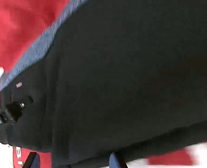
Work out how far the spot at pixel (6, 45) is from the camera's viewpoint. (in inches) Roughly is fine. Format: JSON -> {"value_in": 15}
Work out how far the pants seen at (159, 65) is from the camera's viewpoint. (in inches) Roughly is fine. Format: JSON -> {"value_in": 5}
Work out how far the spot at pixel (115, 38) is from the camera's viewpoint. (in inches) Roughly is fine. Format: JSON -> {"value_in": 6}
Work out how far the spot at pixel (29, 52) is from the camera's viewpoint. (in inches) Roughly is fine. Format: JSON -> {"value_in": 12}
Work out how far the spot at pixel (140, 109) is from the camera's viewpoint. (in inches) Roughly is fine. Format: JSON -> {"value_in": 5}
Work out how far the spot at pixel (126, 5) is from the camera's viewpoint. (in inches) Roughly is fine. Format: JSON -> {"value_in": 6}
